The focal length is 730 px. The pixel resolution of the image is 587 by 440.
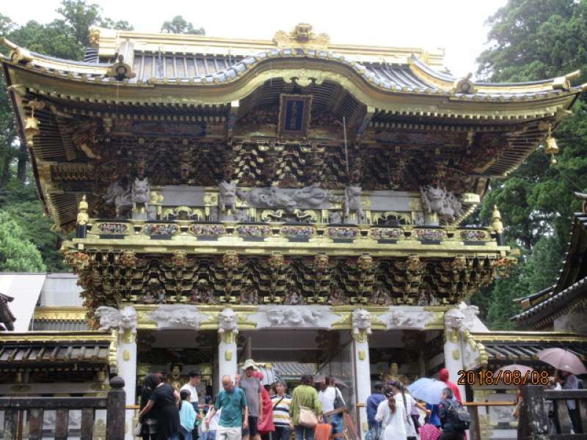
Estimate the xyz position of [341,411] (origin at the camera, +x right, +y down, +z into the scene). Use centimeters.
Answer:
(83, 330, 1251)

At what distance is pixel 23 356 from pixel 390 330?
327 inches

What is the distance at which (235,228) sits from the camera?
15805 millimetres

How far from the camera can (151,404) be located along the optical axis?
371 inches

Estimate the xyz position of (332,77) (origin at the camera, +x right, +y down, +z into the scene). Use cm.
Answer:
(86, -319, 1625)

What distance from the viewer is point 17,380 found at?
14.8 m

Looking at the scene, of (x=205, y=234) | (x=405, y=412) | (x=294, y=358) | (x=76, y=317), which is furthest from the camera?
(x=76, y=317)

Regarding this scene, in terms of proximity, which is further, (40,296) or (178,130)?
(40,296)

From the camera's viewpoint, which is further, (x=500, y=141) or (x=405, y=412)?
(x=500, y=141)

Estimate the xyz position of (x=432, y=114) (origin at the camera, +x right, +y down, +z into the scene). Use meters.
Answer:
(3.18, -2.41, 16.61)

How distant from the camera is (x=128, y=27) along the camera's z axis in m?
46.8

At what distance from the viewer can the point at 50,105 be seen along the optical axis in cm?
1538

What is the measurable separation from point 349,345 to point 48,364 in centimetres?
665

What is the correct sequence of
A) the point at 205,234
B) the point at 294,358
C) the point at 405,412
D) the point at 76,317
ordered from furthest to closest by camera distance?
the point at 76,317
the point at 294,358
the point at 205,234
the point at 405,412

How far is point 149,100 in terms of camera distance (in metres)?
15.6

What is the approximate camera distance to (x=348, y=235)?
53.0 ft

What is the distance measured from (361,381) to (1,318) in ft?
31.4

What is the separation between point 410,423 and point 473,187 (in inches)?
392

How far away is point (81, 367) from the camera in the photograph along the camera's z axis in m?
14.7

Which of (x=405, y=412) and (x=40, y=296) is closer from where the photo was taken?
(x=405, y=412)

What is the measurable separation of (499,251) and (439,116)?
3.39m

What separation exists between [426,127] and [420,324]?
15.3 feet

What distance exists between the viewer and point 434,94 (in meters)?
16.3
